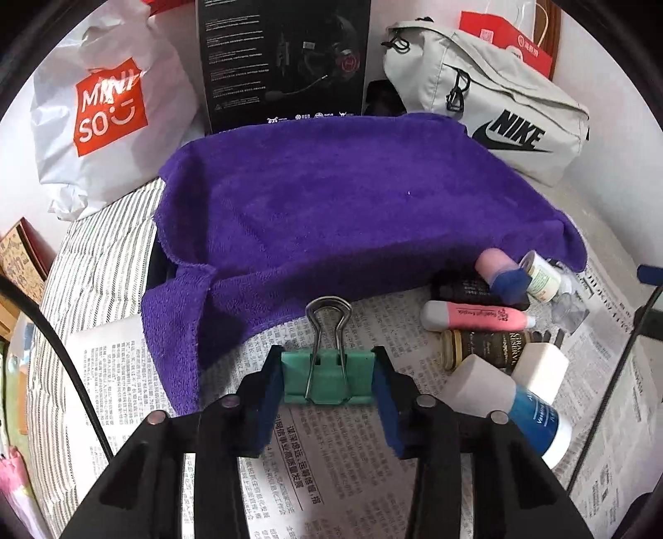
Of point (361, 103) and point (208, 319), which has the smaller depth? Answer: point (208, 319)
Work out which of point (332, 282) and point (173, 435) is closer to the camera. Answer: point (173, 435)
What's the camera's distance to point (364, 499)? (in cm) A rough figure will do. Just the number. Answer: 9
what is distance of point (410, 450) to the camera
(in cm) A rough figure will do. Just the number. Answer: 6
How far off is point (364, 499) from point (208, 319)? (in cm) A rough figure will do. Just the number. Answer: 11
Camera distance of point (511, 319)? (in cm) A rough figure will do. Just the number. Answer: 13
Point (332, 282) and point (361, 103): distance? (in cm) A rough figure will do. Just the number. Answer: 31
